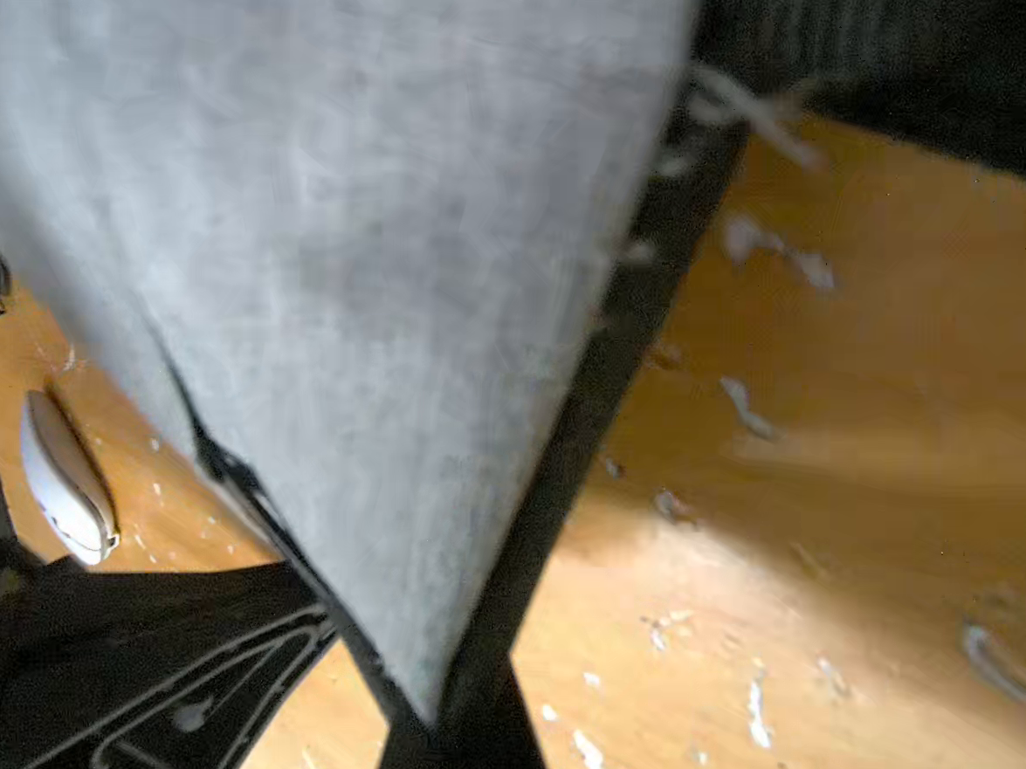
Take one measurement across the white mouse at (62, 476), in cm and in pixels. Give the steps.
Actual size ≈ 9.6 cm
Edges: (22, 407), (109, 555)
Size in the image = √((109 - 22)² + (555 - 407)²) = 172 px
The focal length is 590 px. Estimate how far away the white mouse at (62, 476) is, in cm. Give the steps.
Depth = focal length × actual size / size in the image = 590 × 9.6 / 172 = 32.9 cm
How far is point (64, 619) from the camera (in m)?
0.132
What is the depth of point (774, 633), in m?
0.097
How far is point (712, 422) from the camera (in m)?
0.095
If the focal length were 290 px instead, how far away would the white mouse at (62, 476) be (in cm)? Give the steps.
Depth = focal length × actual size / size in the image = 290 × 9.6 / 172 = 16.2 cm
